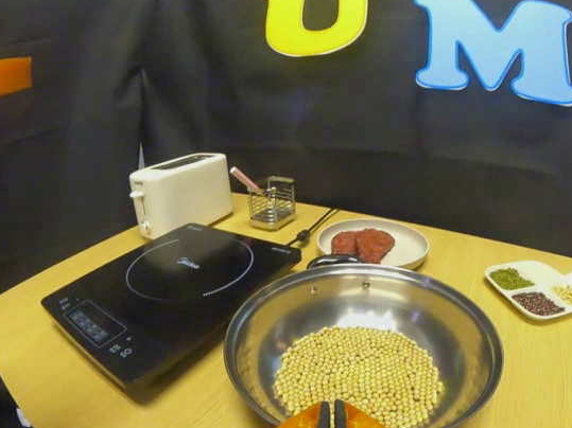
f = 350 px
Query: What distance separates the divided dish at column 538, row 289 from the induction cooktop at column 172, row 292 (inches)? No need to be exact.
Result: 21 inches
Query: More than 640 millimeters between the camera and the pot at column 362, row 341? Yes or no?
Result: no
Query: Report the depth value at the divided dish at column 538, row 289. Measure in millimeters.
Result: 416 millimeters
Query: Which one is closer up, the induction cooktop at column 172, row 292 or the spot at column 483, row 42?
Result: the induction cooktop at column 172, row 292
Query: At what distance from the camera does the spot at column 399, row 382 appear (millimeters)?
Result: 282 millimeters
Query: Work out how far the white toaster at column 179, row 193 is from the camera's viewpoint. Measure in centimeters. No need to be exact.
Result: 68 centimeters
